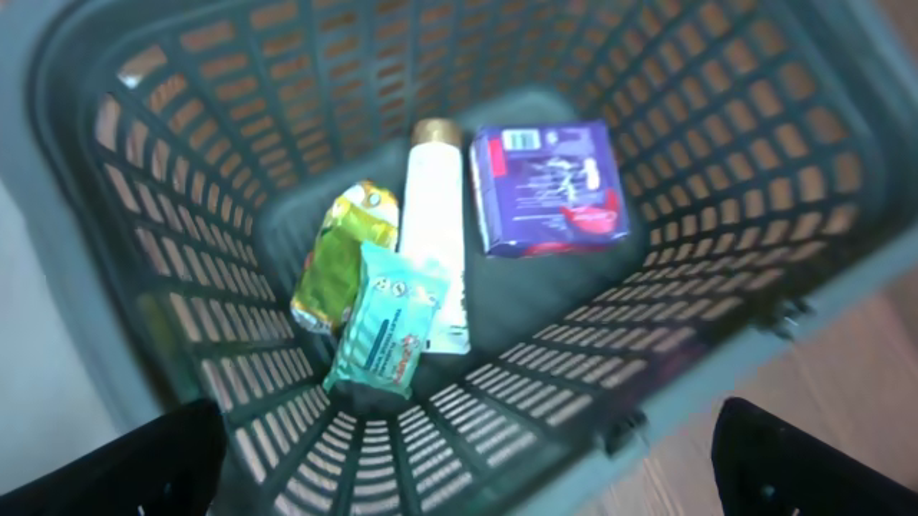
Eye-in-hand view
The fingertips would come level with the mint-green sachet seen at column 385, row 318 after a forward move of 253 mm.
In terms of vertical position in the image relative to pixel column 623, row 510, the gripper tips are further up.
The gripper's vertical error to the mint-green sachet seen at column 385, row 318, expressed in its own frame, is 141 mm down.
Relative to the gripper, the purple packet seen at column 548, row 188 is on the right.
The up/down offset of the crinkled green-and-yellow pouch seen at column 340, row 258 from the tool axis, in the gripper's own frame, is 98 mm down.
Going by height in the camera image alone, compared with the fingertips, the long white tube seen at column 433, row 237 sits higher.
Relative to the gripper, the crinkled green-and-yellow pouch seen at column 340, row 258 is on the left.
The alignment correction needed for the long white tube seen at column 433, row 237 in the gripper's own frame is 26 mm to the left and 98 mm down.
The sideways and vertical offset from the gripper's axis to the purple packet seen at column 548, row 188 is 78 mm to the right and 57 mm down.
